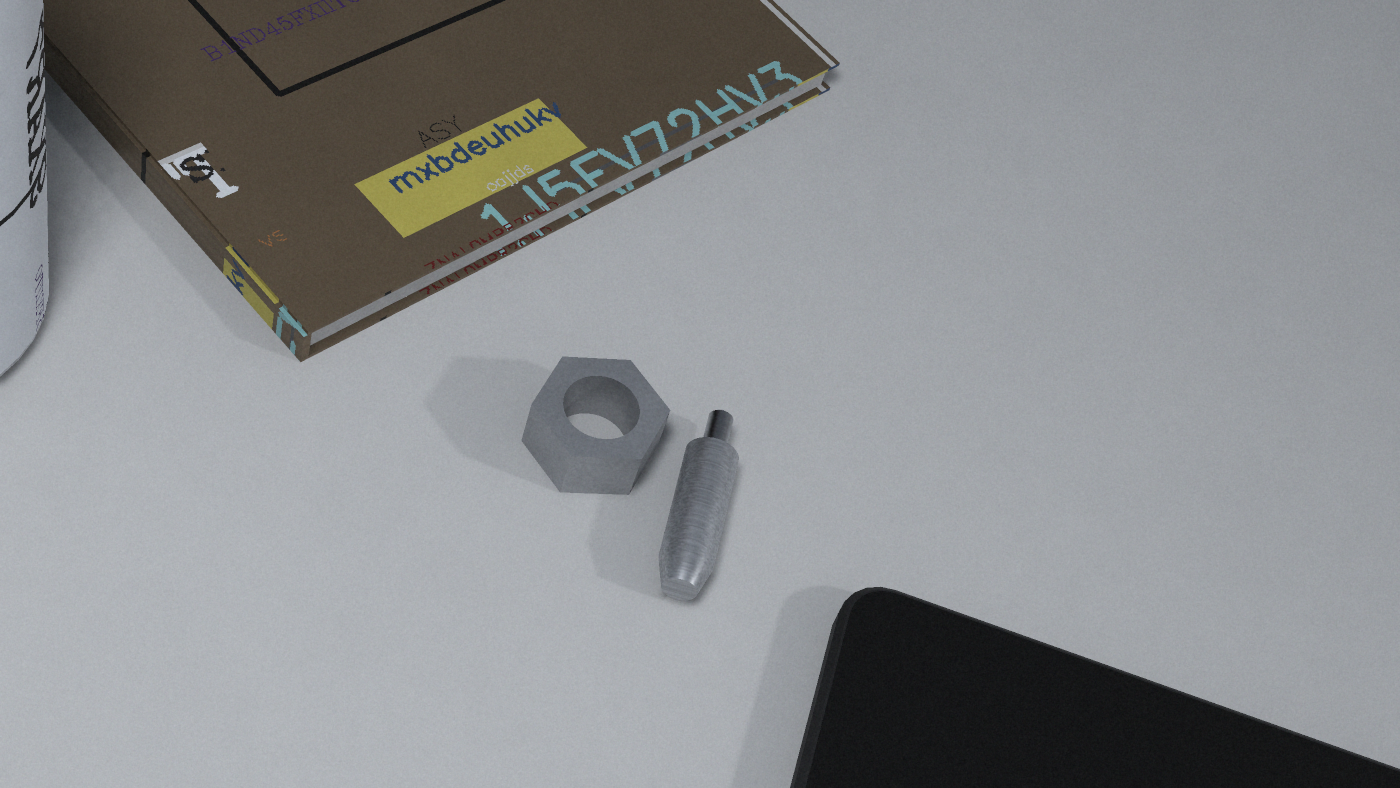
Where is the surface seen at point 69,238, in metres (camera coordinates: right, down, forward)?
(-0.135, -0.033, 0.453)

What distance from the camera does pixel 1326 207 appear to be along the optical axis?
1.809ft

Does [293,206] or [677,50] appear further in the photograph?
[677,50]

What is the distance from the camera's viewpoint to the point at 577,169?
48.5 centimetres

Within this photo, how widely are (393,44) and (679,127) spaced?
7.0 cm

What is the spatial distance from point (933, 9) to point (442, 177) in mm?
158

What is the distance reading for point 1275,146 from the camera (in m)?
0.561

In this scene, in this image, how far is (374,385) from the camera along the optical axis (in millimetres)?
448

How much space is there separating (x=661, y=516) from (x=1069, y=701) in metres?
0.092

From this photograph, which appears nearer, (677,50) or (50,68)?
(50,68)

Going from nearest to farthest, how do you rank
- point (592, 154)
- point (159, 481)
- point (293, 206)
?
point (159, 481) → point (293, 206) → point (592, 154)

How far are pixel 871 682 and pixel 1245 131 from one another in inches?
8.63

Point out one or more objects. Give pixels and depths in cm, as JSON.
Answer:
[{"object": "nut", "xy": [603, 398], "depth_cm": 45.2}]

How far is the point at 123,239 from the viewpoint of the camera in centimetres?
45.6

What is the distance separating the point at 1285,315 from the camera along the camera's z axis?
52.4cm

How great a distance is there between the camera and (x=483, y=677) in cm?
41.2

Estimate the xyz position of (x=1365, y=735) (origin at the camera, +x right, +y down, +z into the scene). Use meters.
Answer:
(0.142, 0.073, 0.453)

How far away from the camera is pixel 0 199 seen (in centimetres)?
38.4
